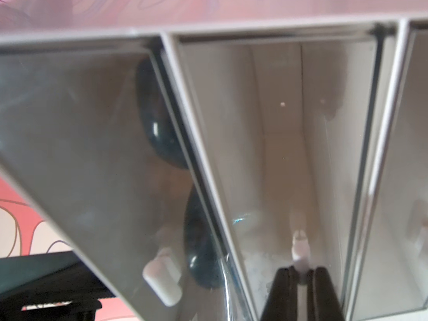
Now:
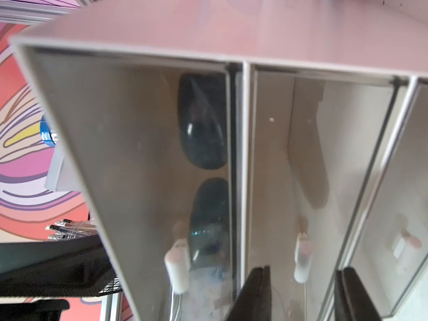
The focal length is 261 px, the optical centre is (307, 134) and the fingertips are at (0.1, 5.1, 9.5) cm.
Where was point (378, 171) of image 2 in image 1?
[377, 149]
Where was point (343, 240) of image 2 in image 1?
[350, 235]
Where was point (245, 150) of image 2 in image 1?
[199, 141]
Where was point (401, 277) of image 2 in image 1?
out of view
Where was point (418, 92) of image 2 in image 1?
[413, 42]
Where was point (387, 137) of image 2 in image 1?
[381, 105]
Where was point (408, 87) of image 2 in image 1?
[397, 36]
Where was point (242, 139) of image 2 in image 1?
[191, 129]
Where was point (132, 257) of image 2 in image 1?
[116, 269]
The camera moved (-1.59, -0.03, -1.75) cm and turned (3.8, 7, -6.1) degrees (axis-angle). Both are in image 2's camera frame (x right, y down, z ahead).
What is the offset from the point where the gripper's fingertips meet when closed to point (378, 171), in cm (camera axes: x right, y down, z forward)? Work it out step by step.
Same point in image 1: (377, 149)
Lens distortion: small
With the camera's turn undone = (377, 149) rotated by (-3.8, -7, 6.1) degrees = (341, 171)
Shift in x = 341 - 378 = -37 px
Pixels from centre = 341 - 307 = 34 px
Depth = (focal length * move right - pixels from centre * move ahead) / shift = (261 * (-1.59) - 34 * (-1.75)) / (-37) = (-414.99 - (-59.5)) / (-37) = -355.49 / (-37) = 9.6 cm
Right of the camera = (x - centre x) * depth / focal length = (378 - 307) * 9.6 / 261 = 2.6 cm
Down from the camera = (y - centre y) * depth / focal length = (171 - 134) * 9.6 / 261 = 1.4 cm
Offset = (right, down, depth) - fingertips = (2.6, 1.4, 9.6) - (0.1, 5.1, 9.5) = (2.5, -3.7, 0.1) cm
If I closed now, would that point be between the fingertips? no
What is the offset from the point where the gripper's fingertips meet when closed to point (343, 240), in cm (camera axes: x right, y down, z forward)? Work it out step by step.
Same point in image 1: (350, 235)
Lens distortion: small
With the camera's turn undone = (350, 235) rotated by (-3.8, -7, 6.1) degrees = (306, 257)
Shift in x = 306 - 343 = -37 px
Pixels from centre = 306 - 307 = -1 px
Depth = (focal length * move right - pixels from centre * move ahead) / shift = (261 * (-1.59) - (-1) * (-1.75)) / (-37) = (-414.99 - 1.75) / (-37) = -416.74 / (-37) = 11.3 cm
Right of the camera: about 1.6 cm
Down from the camera: about 4.3 cm
Offset = (right, down, depth) - fingertips = (1.6, 4.3, 11.3) - (0.1, 5.1, 9.5) = (1.5, -0.8, 1.8) cm
If I closed now, would that point be between the fingertips? no
